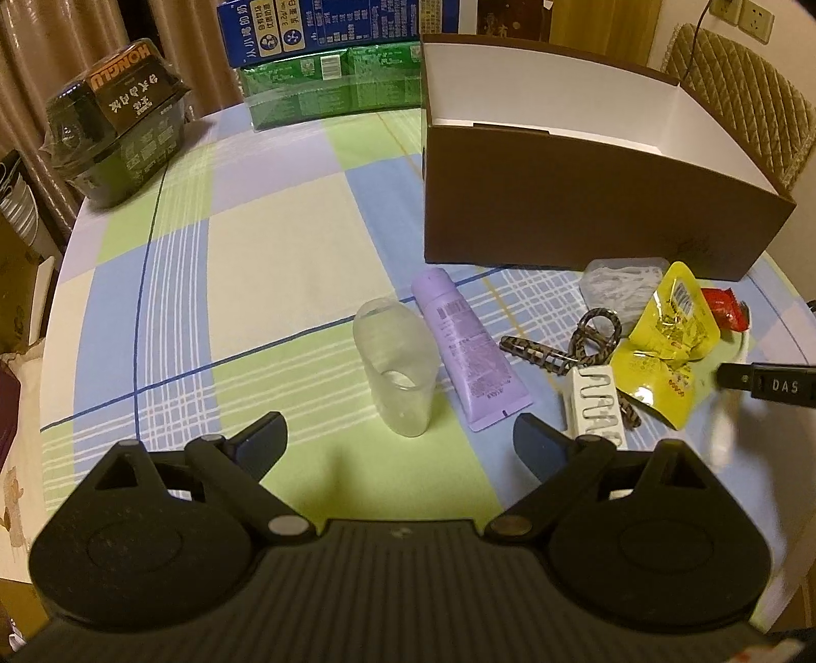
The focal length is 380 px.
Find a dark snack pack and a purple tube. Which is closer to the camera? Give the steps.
Dark snack pack: pixel (115, 123), depth ≈ 29.0 cm
Purple tube: pixel (491, 392), depth ≈ 23.1 cm
Depths: 23.1 < 29.0
Closer to the camera: purple tube
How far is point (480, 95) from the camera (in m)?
0.39
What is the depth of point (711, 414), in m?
0.21
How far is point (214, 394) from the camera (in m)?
0.24
